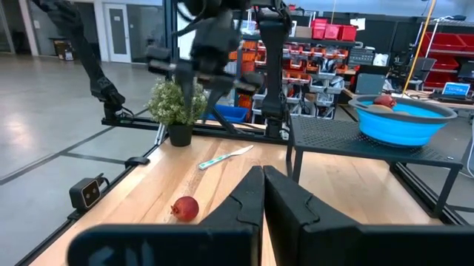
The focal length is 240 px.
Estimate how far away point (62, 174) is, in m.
2.03
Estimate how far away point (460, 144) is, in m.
3.06
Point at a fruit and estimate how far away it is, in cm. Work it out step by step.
Location: (185, 207)
Opposite edges: (177, 218), (194, 199)
Size in the image = √((194 - 177)² + (218 - 199)²) = 25 px
Physical size ≈ 4.6 cm
Depth = focal length · physical size / size in the image = 240 · 4.6 / 25 = 44.2 cm
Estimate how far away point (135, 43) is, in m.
5.18
